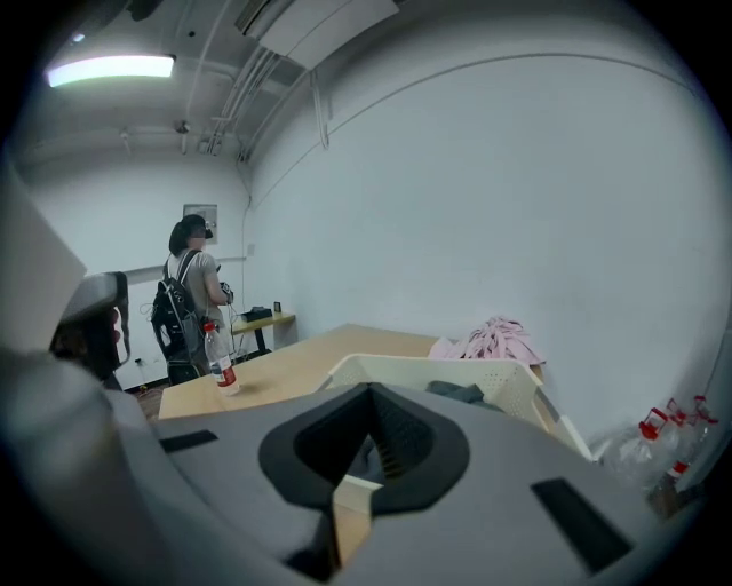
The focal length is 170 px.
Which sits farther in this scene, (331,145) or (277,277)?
(277,277)

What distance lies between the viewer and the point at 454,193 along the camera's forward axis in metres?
0.657

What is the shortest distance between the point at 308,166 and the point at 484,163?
4.249 feet

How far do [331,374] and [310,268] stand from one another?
1191 mm

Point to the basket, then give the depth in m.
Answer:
[492,389], 0.279 m

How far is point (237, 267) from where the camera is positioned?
207.5 cm

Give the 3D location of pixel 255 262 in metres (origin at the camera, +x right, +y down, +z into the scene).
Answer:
(-1.598, -0.448, 2.177)

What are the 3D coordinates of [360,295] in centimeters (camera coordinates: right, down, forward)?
(-4.9, 1.0, 108.4)

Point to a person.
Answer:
[195, 286]

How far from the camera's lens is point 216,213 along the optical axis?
5.883ft

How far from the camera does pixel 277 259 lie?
172.5 centimetres

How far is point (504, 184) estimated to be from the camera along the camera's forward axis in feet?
1.718

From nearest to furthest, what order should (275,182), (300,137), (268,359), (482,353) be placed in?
(482,353) < (268,359) < (300,137) < (275,182)

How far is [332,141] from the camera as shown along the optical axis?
101.3cm

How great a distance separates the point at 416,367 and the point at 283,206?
1839 millimetres

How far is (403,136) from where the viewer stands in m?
0.725

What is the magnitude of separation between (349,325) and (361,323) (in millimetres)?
84

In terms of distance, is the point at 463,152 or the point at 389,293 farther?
the point at 389,293

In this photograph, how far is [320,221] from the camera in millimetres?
1207
